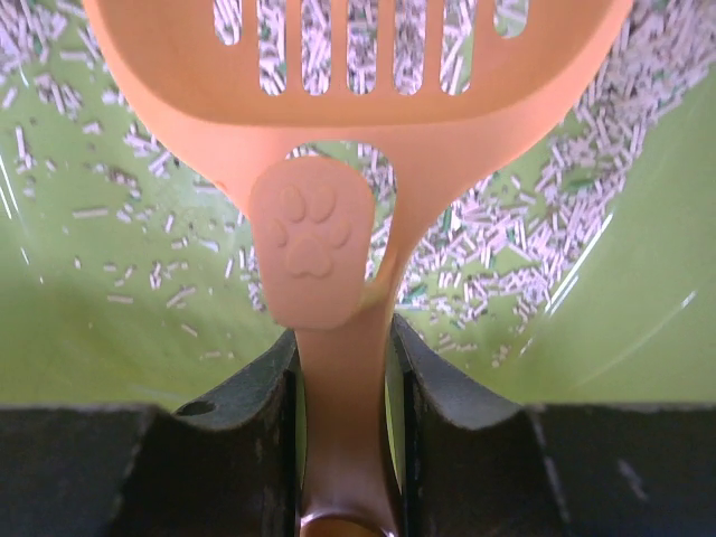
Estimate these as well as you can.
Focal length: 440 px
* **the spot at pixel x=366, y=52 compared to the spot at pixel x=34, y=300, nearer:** The spot at pixel x=366, y=52.
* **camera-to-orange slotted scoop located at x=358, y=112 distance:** 9.7 centimetres.
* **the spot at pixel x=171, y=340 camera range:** 21.9 centimetres.
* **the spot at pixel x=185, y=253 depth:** 18.6 centimetres.
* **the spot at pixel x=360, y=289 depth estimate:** 8.3 centimetres.
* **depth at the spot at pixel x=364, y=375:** 9.9 centimetres.
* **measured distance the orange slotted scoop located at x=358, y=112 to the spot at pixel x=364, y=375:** 5.9 centimetres.
